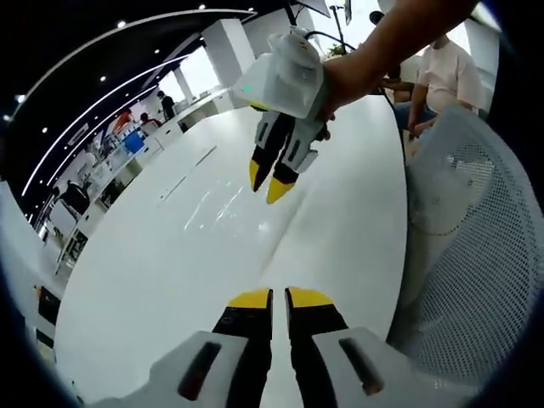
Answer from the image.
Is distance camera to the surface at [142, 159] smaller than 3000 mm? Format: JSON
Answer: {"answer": true}
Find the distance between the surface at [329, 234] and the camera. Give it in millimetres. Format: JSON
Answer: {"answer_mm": 248}
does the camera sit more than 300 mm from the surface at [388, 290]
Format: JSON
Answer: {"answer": false}
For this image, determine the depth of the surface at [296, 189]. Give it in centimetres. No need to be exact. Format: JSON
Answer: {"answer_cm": 33}
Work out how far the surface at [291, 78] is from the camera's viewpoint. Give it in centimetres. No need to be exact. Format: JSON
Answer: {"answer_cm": 12}
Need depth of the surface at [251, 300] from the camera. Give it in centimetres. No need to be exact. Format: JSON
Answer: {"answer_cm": 9}
